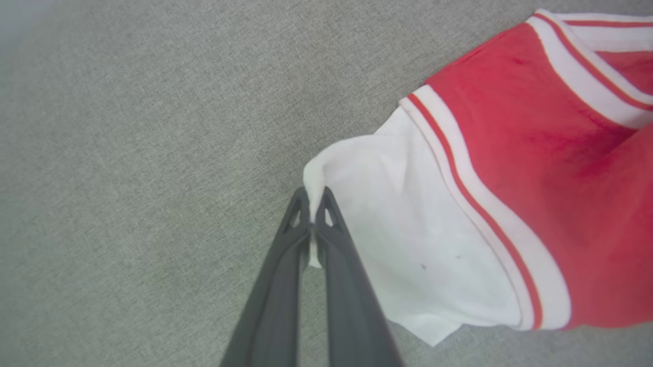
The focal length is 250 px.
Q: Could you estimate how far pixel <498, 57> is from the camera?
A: approximately 0.136 m
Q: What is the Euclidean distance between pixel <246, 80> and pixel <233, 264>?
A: approximately 0.108 m
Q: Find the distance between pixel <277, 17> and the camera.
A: approximately 0.150 m
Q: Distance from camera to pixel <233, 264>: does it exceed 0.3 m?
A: nope
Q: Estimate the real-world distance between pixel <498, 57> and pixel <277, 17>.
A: approximately 0.131 m
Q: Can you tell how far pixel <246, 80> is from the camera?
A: approximately 0.147 m
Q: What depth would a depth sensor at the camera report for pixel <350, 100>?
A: approximately 0.141 m
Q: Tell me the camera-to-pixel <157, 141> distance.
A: approximately 0.149 m
